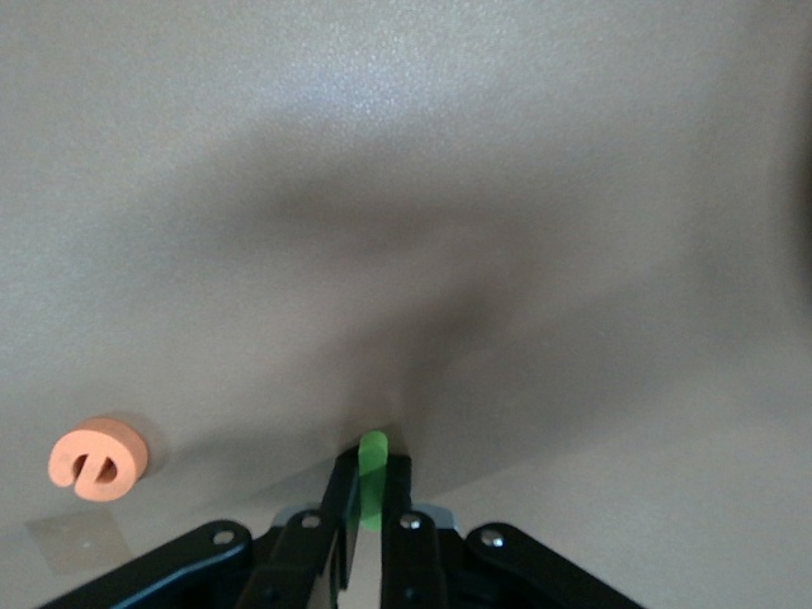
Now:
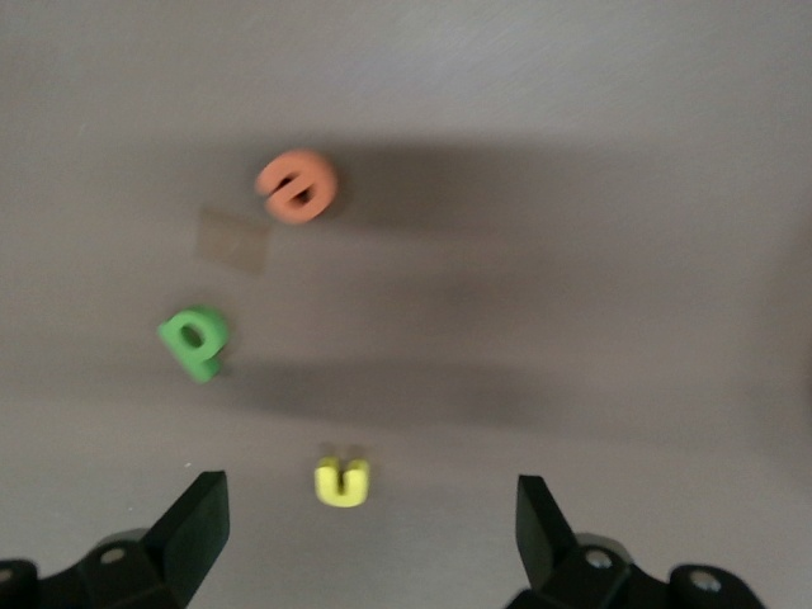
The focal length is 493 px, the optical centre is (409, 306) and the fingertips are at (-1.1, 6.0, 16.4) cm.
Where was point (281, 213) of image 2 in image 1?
[99, 493]
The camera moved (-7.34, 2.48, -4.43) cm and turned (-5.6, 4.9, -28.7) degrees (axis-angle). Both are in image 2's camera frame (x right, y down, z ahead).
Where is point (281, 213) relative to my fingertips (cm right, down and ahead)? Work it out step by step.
In image 1: (99, 493)
Lens distortion: small
Corrected for the turn = (99, 493) rotated by (5.6, -4.9, 28.7) degrees = (0, 264)
Shift in x = 0 - 281 = -281 px
Pixels from centre = 0 - 409 = -409 px
Depth = (focal length · move right - pixels from centre · move ahead) / shift = (493 · (-7.34) - (-409) · (-4.43)) / (-281) = (-3618.62 - 1811.87) / (-281) = -5430.49 / (-281) = 19.3 cm
Right of the camera = (x - centre x) · depth / focal length = (281 - 409) · 19.3 / 493 = -5.0 cm
Down from the camera = (y - centre y) · depth / focal length = (213 - 306) · 19.3 / 493 = -3.6 cm
Offset = (right, down, depth) - fingertips = (-5.0, -3.6, 19.3) - (-1.1, 6.0, 16.4) = (-3.9, -9.6, 2.9) cm
If I closed now, would that point be between the fingertips? no
